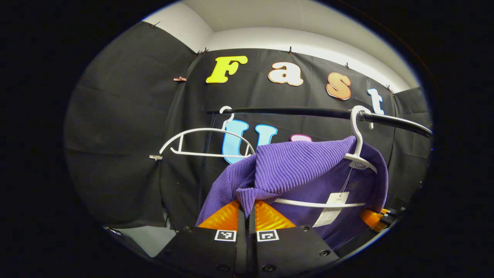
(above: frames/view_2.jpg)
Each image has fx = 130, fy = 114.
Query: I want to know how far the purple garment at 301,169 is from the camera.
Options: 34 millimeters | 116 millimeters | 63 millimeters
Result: 116 millimeters
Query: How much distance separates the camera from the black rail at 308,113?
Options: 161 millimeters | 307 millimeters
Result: 161 millimeters
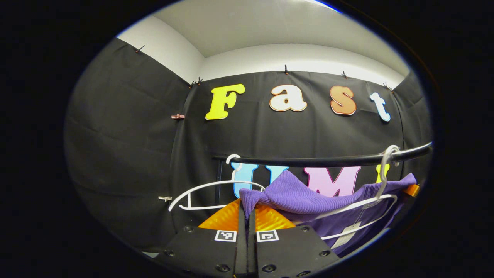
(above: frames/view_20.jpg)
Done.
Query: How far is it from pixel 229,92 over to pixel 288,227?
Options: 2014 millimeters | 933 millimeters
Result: 933 millimeters
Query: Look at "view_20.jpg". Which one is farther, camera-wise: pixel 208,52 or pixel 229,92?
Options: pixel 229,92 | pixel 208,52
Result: pixel 208,52
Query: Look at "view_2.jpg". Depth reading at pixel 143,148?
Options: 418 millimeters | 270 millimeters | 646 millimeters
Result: 646 millimeters
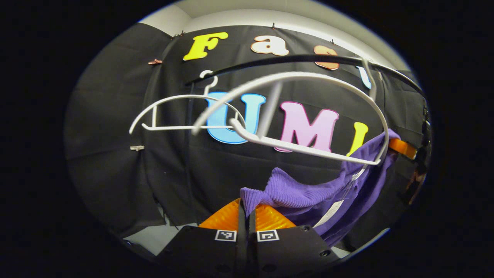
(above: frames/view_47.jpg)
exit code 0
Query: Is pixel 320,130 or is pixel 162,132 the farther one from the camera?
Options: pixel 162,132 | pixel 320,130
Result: pixel 162,132
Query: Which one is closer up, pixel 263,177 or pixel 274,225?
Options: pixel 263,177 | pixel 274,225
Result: pixel 274,225
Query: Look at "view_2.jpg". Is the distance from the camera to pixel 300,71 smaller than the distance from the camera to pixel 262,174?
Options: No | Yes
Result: No
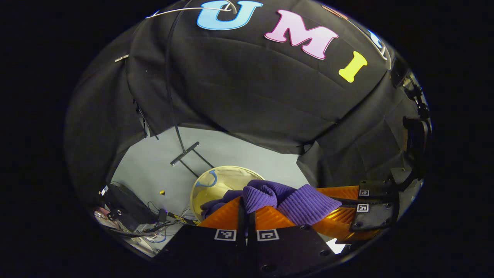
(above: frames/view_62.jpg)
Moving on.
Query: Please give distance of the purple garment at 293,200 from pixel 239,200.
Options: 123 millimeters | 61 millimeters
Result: 61 millimeters
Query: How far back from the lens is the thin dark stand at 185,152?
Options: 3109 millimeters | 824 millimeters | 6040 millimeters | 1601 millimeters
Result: 824 millimeters
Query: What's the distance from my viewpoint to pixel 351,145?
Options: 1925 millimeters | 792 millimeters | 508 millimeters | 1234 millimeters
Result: 508 millimeters
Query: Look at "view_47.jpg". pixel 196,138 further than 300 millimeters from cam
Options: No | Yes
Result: Yes
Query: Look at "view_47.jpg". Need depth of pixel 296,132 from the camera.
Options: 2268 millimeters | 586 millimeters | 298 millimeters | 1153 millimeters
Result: 586 millimeters
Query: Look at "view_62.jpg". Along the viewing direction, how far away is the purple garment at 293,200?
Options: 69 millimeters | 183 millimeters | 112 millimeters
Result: 112 millimeters
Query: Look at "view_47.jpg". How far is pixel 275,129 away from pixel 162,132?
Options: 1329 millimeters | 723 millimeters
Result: 723 millimeters
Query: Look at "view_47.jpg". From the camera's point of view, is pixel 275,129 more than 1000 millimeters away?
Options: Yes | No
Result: No
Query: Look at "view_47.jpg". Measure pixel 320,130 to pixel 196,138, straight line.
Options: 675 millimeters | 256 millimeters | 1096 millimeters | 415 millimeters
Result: 675 millimeters
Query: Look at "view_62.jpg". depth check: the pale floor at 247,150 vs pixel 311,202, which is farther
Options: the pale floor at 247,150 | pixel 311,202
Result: the pale floor at 247,150
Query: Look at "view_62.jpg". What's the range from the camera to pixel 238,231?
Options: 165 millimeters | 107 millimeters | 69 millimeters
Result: 69 millimeters
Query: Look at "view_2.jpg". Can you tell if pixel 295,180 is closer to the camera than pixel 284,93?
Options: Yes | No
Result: Yes
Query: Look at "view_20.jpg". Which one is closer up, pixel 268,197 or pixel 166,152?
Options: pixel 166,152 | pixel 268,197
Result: pixel 268,197
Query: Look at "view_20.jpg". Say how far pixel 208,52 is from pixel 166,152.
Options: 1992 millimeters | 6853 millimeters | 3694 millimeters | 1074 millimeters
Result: 1992 millimeters
